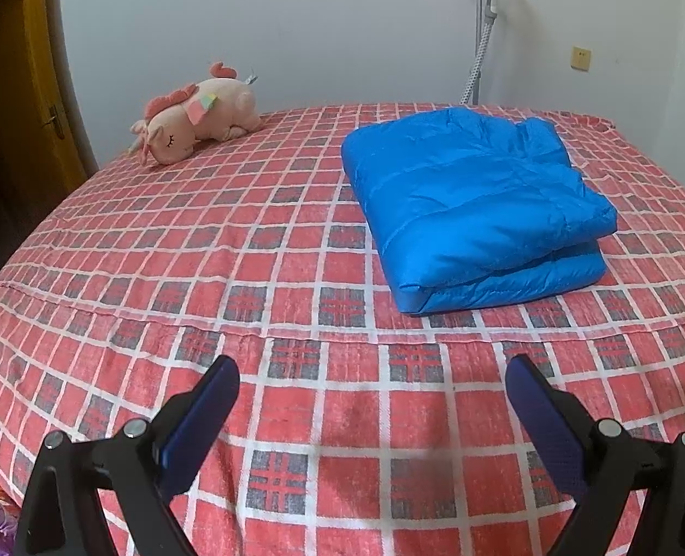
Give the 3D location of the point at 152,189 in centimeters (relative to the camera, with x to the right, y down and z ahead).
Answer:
(-36.0, -16.1, 54.2)

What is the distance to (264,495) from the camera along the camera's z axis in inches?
7.18

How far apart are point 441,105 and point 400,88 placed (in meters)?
0.40

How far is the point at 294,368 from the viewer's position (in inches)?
9.98

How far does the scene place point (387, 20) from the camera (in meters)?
0.91

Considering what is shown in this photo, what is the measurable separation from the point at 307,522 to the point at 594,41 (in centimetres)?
155.6

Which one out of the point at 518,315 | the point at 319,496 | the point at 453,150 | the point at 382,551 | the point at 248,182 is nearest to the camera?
the point at 382,551

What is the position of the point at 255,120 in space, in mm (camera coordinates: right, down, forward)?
(-211, -367, 710)

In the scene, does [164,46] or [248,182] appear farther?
[164,46]

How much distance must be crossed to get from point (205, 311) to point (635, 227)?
0.56m

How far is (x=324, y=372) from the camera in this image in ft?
0.82

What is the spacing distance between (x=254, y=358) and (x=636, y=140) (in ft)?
5.57

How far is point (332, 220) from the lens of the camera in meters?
0.40

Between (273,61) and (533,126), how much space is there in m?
1.08

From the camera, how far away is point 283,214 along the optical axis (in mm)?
419

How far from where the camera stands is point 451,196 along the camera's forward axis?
26.6cm

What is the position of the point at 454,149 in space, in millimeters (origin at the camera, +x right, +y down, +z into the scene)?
(112, -131, 311)

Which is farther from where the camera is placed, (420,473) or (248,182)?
(248,182)

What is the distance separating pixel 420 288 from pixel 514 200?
10.8cm

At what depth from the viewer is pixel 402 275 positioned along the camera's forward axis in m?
0.24

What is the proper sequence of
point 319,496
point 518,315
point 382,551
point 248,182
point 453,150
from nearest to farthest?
point 382,551, point 319,496, point 518,315, point 453,150, point 248,182

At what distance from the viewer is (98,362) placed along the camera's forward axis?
0.875 feet

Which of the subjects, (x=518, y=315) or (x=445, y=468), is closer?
(x=445, y=468)
